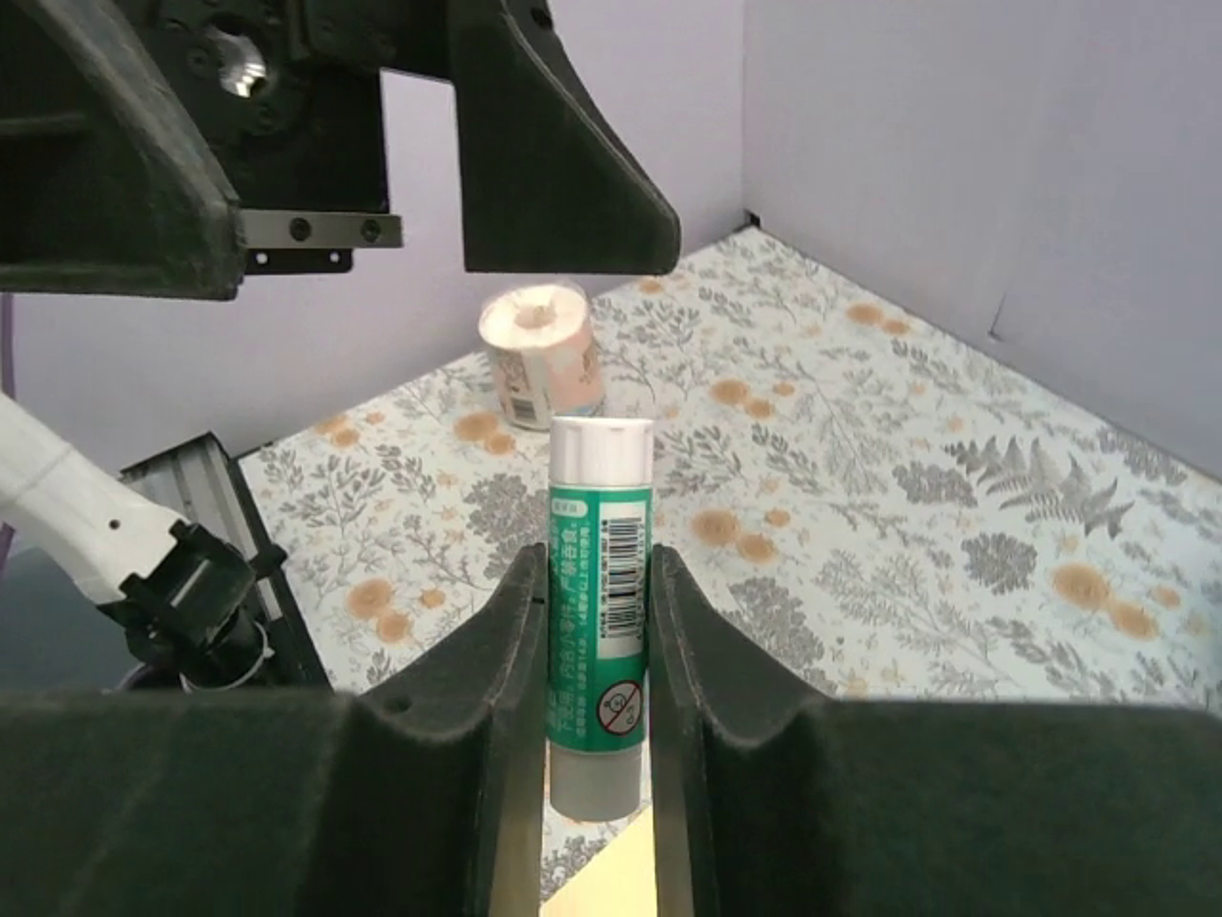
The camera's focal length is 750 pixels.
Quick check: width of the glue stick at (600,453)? approx. 13 mm
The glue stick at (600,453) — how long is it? approx. 69 mm
